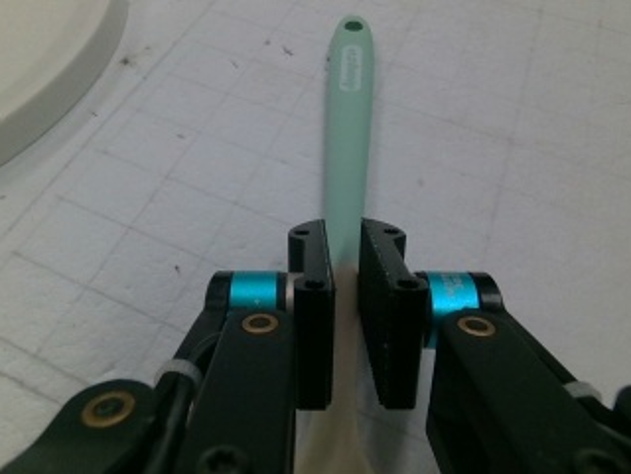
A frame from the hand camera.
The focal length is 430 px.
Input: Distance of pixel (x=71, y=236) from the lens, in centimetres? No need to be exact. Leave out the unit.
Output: 12
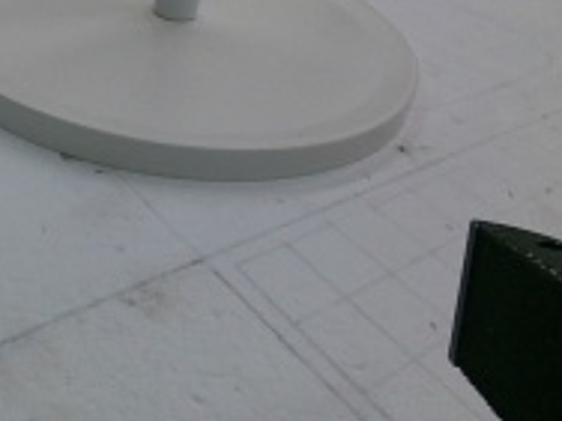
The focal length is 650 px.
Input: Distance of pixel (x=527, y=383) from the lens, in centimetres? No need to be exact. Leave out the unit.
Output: 9
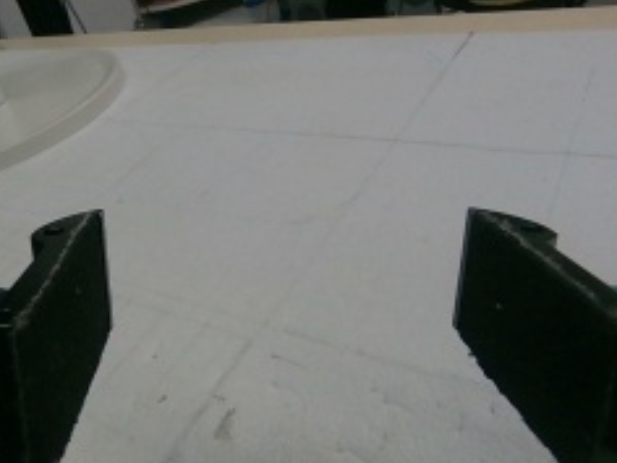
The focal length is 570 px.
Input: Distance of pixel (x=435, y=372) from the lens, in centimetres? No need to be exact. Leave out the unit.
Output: 17
